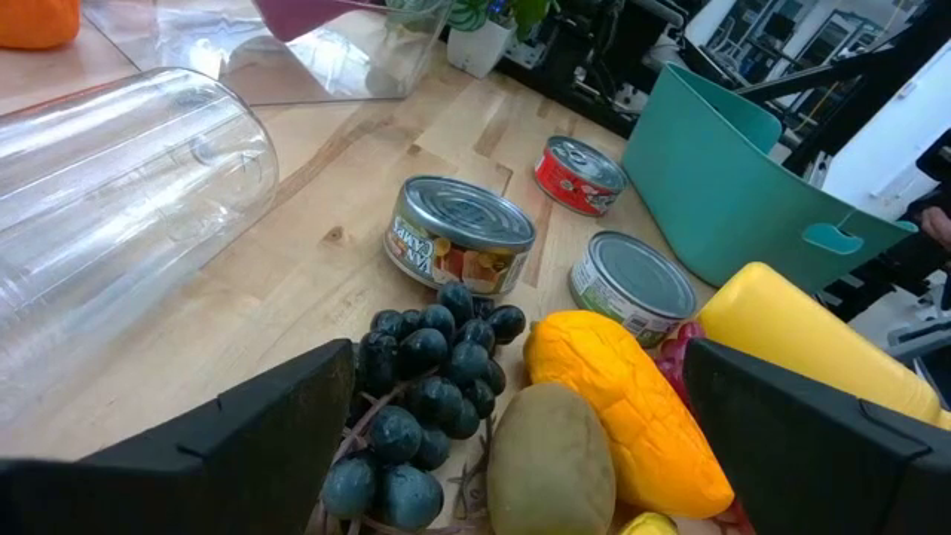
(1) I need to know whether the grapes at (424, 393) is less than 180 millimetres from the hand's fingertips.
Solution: yep
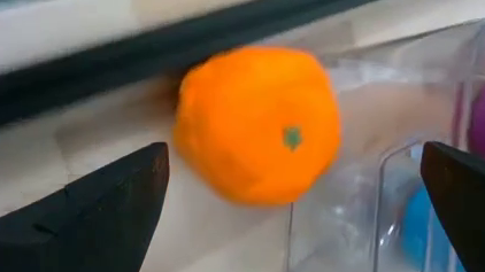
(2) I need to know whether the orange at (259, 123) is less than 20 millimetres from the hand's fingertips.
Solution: nope
